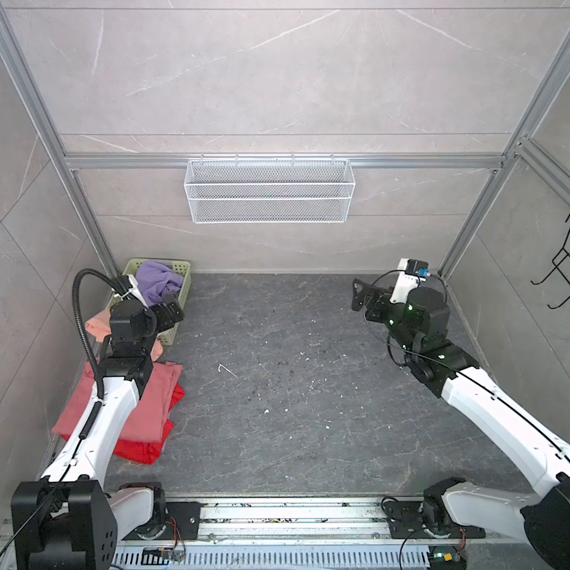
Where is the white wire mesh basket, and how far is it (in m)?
(219, 195), 0.953 m
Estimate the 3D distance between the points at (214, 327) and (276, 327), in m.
0.193
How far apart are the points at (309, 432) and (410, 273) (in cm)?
47.0
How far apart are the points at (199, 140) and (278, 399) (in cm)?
71.4
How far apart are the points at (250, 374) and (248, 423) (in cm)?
14.1
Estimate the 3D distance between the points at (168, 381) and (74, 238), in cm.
52.4
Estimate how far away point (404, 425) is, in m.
0.891
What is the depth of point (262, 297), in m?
1.161
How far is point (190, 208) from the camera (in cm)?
92.1
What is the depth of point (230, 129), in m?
0.884
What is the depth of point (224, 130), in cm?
88.6
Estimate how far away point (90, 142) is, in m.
0.910
